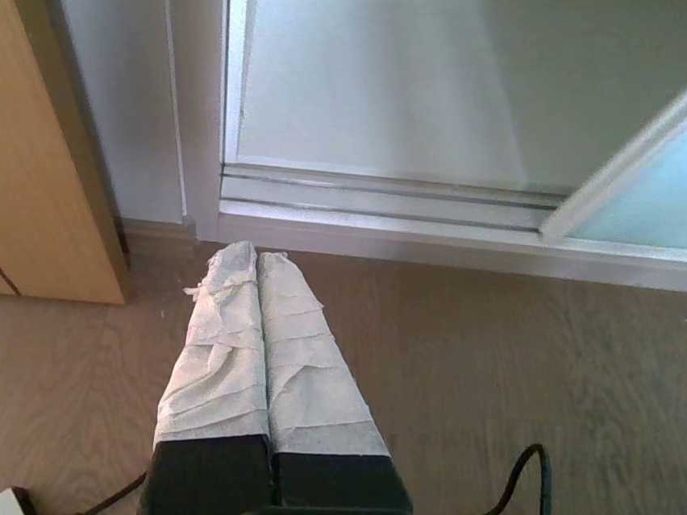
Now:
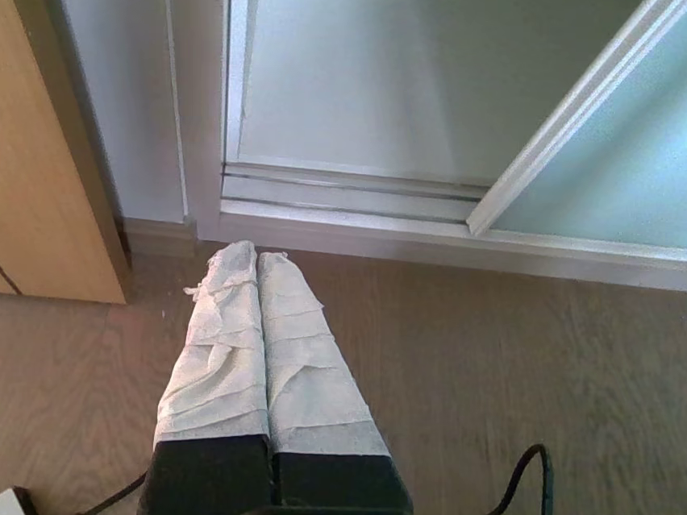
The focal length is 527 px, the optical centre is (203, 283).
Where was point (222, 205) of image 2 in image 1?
[221, 205]
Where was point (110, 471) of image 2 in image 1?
[109, 471]
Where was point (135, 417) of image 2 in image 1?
[134, 417]
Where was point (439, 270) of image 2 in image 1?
[438, 270]
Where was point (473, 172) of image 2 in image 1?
[471, 172]
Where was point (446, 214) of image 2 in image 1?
[445, 215]
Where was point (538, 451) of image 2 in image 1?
[536, 451]
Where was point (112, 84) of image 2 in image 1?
[111, 84]
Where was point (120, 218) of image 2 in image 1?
[119, 219]
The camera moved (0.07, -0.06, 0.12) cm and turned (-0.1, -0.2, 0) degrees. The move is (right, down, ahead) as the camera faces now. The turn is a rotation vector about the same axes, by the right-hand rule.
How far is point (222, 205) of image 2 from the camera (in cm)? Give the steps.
In image 1: (221, 205)
Lens distortion: small
Corrected for the turn = (221, 205) rotated by (0.1, 0.2, 0) degrees = (223, 204)
Disparity in x = 223 − 222 = 1 px, too small to triangulate
Estimated depth ≈ 76.3 cm
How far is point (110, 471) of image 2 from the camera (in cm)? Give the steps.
In image 1: (109, 471)
Lens distortion: small
Corrected for the turn = (109, 471) rotated by (0.1, 0.2, 0) degrees = (111, 470)
Disparity in x = 111 − 110 = 1 px, too small to triangulate
Estimated depth ≈ 66.4 cm
